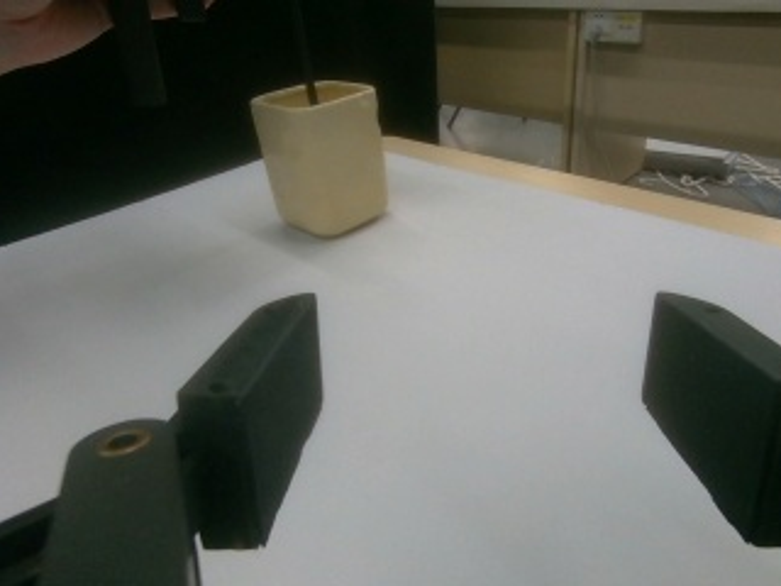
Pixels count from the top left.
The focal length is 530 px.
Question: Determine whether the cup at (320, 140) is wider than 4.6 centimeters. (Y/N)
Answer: Y.

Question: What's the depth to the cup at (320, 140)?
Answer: 39.5 centimeters.

